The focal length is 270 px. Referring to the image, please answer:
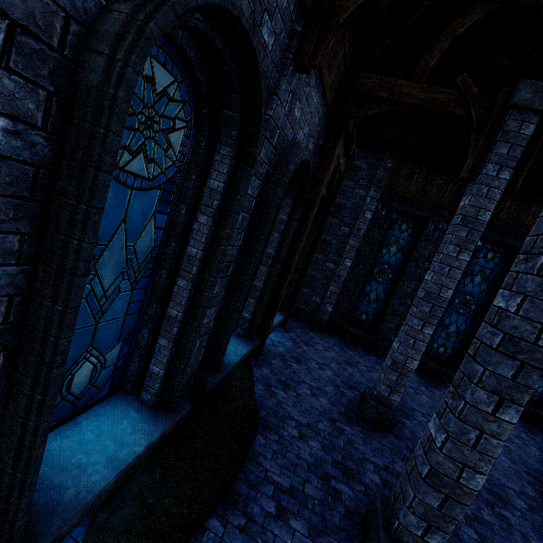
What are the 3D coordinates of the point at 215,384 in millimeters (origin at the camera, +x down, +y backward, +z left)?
(1908, -4574, 936)

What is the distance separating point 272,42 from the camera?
2.90 m

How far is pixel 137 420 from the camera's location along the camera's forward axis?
128 inches

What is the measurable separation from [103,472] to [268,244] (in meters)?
4.49

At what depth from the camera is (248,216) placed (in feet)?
12.8

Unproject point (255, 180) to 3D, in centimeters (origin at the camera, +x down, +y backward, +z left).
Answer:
(-123, -367, 21)

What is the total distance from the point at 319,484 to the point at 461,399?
8.32 ft

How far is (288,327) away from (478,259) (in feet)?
23.8

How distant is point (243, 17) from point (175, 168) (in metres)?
1.43

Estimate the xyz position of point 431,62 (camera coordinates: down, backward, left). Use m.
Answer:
(-4.23, -5.49, -3.23)

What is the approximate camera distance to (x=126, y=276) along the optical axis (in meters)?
2.82

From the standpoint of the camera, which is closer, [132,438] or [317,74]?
[132,438]

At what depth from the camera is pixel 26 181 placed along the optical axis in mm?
1370

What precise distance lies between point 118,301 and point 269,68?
9.95 feet

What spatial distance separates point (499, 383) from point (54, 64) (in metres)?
4.15

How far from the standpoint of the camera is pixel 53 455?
99.7 inches

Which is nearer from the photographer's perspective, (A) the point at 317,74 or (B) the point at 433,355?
(A) the point at 317,74

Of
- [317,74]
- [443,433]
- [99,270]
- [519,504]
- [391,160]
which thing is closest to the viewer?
[99,270]

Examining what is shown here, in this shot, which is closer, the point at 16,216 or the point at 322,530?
the point at 16,216

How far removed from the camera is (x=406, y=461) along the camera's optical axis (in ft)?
17.3

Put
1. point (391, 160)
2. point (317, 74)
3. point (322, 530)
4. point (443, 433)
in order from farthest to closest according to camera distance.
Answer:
point (391, 160) > point (317, 74) > point (322, 530) > point (443, 433)

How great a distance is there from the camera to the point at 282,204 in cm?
584

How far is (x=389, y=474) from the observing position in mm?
4754
